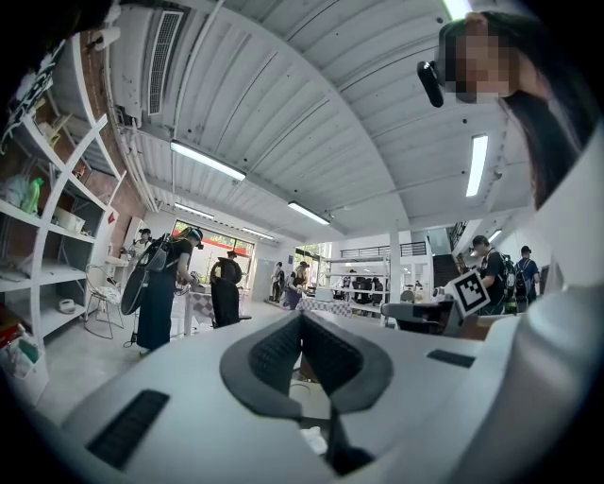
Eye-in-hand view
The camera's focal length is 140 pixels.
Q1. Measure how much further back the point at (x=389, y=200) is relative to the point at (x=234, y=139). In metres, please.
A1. 0.95 meters.

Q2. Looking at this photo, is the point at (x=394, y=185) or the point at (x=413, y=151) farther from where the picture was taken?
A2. The point at (x=394, y=185).

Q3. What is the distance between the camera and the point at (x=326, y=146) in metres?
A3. 1.81 meters.

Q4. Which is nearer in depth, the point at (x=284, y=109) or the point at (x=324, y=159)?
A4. The point at (x=284, y=109).

